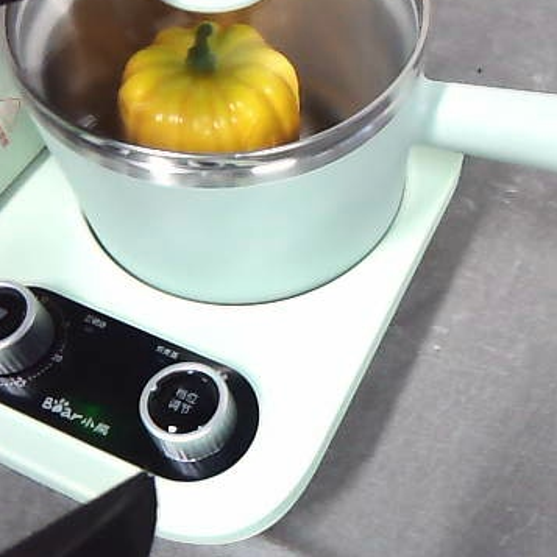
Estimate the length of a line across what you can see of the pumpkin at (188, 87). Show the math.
Actual size ≈ 7.7 cm
Opposite edges: (120, 87), (298, 87)
Size in the image = 298 - 120 = 178 px
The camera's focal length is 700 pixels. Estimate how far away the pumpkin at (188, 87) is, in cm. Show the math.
Depth = focal length * actual size / size in the image = 700 * 7.7 / 178 = 30.3 cm
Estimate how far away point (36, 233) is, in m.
0.323
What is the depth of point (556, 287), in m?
0.391
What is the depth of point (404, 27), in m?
0.284
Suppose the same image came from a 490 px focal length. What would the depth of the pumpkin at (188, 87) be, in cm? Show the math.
Depth = focal length * actual size / size in the image = 490 * 7.7 / 178 = 21.2 cm
